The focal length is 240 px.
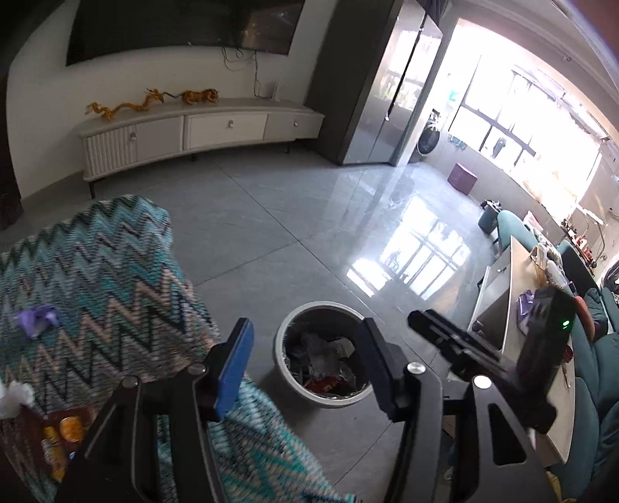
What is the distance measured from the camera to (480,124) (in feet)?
8.088

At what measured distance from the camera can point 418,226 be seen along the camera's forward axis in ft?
5.233

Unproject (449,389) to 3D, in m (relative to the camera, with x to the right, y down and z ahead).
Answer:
(0.054, 0.048, 0.068)

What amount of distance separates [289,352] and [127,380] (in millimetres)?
556

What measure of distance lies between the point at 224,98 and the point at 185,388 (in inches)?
73.03

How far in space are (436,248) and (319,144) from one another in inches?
52.36

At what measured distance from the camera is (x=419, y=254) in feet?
4.374

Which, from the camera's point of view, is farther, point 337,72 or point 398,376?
point 337,72

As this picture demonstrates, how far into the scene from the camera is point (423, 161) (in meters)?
3.337

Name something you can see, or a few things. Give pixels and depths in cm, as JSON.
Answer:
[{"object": "low white cabinet", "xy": [201, 129], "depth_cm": 119.2}]

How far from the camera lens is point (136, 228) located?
29.4 centimetres

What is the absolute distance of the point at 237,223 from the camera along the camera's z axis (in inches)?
42.56

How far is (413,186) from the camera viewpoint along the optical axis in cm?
221.3

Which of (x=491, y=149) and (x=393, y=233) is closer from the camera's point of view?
(x=393, y=233)

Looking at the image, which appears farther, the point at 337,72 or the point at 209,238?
the point at 337,72

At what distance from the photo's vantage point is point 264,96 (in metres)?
1.565

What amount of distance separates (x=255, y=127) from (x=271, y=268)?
1110mm

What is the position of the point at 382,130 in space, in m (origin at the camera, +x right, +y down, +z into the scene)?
(0.704, -1.205, 1.887)
